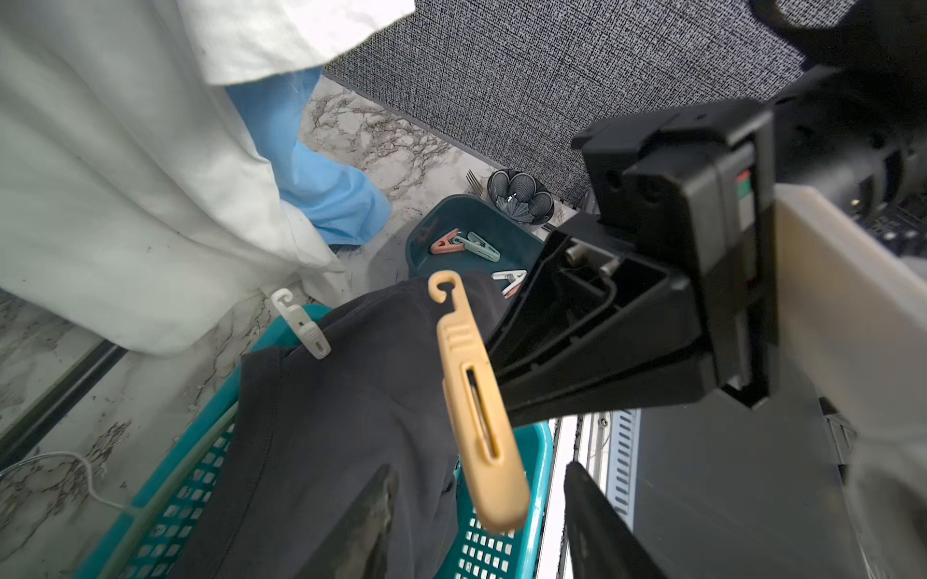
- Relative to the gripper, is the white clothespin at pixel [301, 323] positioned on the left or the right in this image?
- left
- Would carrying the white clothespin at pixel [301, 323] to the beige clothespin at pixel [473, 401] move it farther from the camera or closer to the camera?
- closer
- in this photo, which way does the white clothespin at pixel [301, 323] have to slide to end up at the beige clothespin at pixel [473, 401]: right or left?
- right
